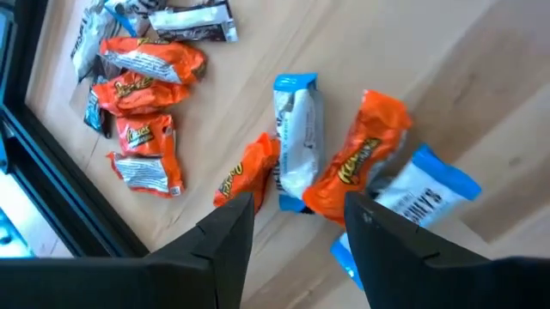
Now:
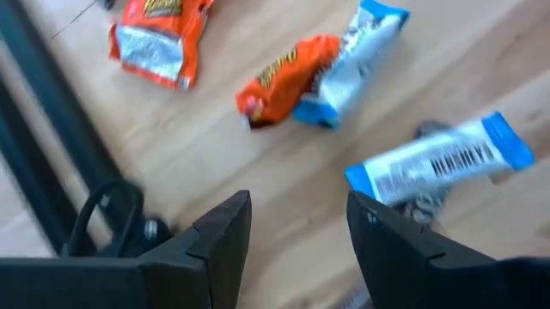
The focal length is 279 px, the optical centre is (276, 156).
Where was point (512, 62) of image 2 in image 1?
[471, 106]
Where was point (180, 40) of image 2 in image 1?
[158, 161]
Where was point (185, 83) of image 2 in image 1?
[176, 190]
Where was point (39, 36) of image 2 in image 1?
[78, 170]
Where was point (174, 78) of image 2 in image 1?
[166, 190]
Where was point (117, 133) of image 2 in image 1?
[147, 234]
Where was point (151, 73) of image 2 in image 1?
[150, 190]
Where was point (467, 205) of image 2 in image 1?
hidden
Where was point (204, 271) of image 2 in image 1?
on the gripper
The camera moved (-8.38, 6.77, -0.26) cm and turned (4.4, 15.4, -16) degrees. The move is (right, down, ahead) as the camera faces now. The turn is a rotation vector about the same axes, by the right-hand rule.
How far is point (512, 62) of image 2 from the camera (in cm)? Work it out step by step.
Same point in image 1: (471, 106)
Lens distortion: small
Corrected for the turn = (471, 106) rotated by (-4.4, -15.4, 16) degrees = (378, 171)
Shift in x = 378 - 512 = -134 px
Pixels from centre = 378 - 276 = 102 px
Depth = (focal length * move right - pixels from centre * move ahead) / shift = (279 * (-8.38) - 102 * (-0.26)) / (-134) = (-2338.02 - (-26.52)) / (-134) = -2311.5 / (-134) = 17.2 cm
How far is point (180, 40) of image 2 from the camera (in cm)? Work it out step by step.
Same point in image 1: (158, 161)
Lens distortion: small
Corrected for the turn = (158, 161) rotated by (-4.4, -15.4, 16) degrees = (57, 135)
Shift in x = 57 - 180 = -123 px
Pixels from centre = 57 - 276 = -219 px
Depth = (focal length * move right - pixels from centre * move ahead) / shift = (279 * (-8.38) - (-219) * (-0.26)) / (-123) = (-2338.02 - 56.94) / (-123) = -2394.96 / (-123) = 19.5 cm
